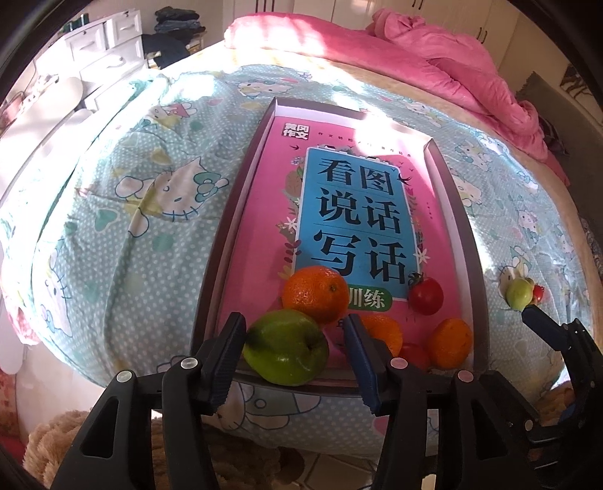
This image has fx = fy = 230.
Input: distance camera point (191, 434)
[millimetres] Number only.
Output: 43
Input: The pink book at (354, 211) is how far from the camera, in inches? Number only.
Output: 8.0
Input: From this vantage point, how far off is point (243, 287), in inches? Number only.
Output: 6.4
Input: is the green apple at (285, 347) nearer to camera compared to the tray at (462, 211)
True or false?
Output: True
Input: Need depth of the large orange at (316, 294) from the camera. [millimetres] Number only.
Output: 131
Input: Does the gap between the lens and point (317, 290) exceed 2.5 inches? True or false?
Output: True
